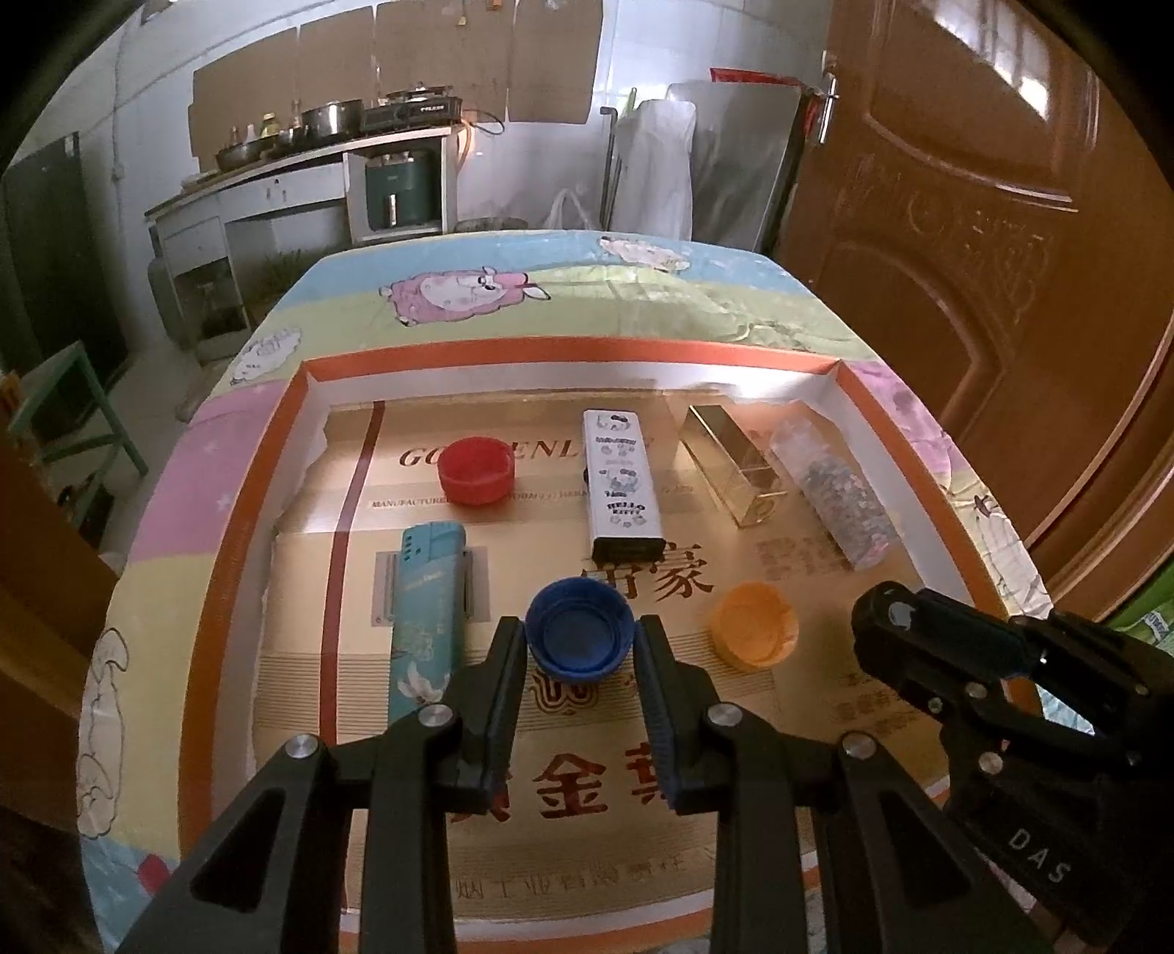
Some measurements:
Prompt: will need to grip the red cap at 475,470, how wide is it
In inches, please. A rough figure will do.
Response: 1 inch

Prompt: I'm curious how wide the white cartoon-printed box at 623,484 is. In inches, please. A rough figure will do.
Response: 1 inch

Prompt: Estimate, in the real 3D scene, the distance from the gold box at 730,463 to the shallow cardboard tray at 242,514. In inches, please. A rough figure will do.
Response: 8 inches

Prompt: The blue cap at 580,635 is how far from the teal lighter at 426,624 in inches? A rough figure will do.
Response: 2 inches

